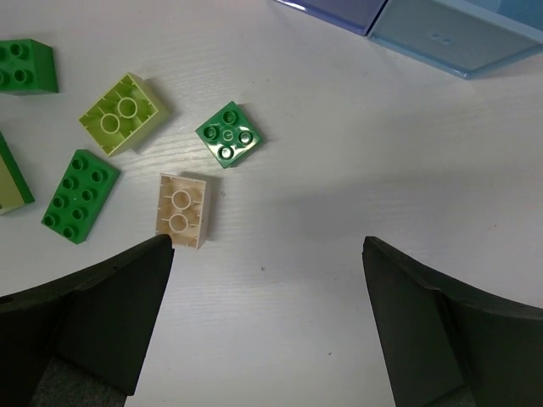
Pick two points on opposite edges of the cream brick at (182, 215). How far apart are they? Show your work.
Actual size ≈ 4.6 cm
Endpoints: (179, 244), (186, 177)
Apparent size = √((186 − 179)² + (244 − 177)²) = 67 px
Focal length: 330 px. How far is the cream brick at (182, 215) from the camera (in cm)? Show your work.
Depth = focal length × actual size / apparent size = 330 × 4.6 / 67 = 22.7 cm
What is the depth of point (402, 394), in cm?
10.3
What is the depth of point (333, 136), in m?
0.23
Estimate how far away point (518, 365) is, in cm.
5.5
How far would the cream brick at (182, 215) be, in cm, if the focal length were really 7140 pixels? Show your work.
Depth = focal length × actual size / apparent size = 7140 × 4.6 / 67 = 490.2 cm
